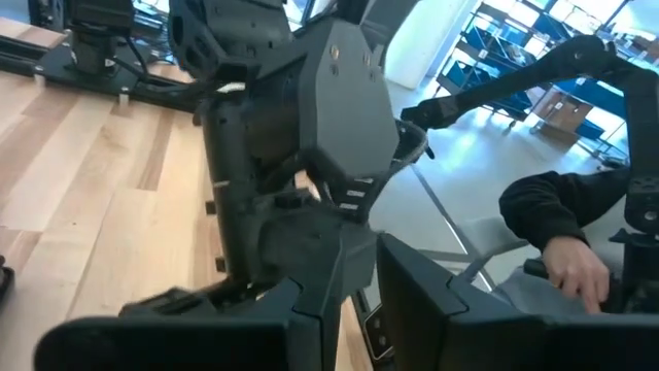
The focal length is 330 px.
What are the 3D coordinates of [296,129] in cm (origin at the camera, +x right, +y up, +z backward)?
(-1.7, 2.9, -16.2)

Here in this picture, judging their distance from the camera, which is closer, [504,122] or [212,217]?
[212,217]

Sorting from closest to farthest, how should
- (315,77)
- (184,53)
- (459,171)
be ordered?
(315,77), (184,53), (459,171)

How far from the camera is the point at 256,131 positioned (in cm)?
18.3

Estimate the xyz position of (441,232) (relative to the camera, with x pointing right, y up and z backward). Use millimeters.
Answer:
(698, -278, -2121)

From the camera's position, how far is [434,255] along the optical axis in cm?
191.1

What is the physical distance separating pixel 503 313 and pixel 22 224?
0.416 meters

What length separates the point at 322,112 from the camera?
0.151 meters

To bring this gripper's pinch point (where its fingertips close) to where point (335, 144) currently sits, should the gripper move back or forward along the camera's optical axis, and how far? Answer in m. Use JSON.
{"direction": "forward", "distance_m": 0.045}

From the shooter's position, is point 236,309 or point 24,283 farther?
point 24,283

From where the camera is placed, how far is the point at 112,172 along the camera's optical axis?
0.407 meters

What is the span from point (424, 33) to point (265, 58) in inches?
161.36

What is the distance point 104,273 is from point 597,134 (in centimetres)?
579.2

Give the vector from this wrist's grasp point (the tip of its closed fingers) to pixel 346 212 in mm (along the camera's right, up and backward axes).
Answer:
(-1, 4, -95)

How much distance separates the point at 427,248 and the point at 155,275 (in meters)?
1.785

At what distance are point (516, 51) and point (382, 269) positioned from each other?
4697mm

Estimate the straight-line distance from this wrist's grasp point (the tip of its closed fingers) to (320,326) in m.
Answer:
0.061

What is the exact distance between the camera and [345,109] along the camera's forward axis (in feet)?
0.530

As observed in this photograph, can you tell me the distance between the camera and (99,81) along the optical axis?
1.668 ft

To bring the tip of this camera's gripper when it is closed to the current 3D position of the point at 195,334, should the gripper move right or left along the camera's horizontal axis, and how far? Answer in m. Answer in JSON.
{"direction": "left", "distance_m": 0.024}

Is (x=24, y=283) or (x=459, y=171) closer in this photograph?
(x=24, y=283)

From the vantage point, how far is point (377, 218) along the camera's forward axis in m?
1.976

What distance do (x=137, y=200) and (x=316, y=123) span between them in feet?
1.083

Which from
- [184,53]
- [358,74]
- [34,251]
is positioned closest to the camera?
[358,74]

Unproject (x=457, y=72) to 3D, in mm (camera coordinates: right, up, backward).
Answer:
(1511, 1390, -3978)

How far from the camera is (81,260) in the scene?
31.0cm

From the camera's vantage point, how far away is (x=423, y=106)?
700 millimetres
